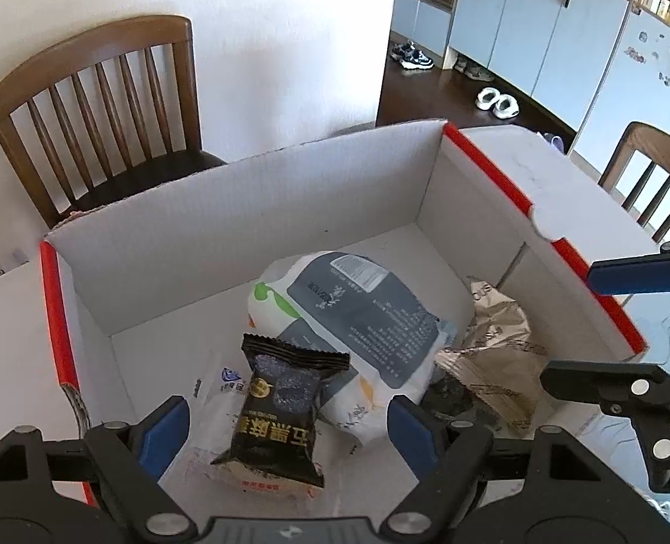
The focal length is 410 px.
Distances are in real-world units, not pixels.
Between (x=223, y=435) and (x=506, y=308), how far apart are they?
0.20 m

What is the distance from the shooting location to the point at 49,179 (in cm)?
72.6

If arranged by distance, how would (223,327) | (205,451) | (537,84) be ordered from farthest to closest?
(537,84) > (223,327) > (205,451)

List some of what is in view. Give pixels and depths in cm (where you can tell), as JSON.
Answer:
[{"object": "cardboard box", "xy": [239, 224], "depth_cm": 25.7}, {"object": "black snack packet", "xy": [277, 411], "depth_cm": 18.1}, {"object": "clear wrapped packet", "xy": [211, 394]}]

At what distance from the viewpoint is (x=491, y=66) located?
2048mm

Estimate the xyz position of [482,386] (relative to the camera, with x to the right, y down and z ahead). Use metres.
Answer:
(0.093, 0.069, 0.237)

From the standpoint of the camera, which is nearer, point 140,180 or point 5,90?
point 5,90

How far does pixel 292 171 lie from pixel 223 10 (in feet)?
2.59

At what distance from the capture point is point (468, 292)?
328 millimetres

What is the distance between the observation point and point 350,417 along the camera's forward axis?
0.21 m

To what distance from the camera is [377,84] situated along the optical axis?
3.974 feet

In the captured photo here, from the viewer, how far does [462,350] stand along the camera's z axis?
238 mm

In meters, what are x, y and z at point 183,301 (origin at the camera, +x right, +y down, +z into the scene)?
(-0.109, 0.021, 0.282)

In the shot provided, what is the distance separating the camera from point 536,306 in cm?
26.1

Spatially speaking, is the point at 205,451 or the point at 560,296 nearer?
the point at 205,451

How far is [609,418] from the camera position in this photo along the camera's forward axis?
0.885 ft

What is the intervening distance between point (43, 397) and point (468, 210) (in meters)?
0.34

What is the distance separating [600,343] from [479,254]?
11.6 cm
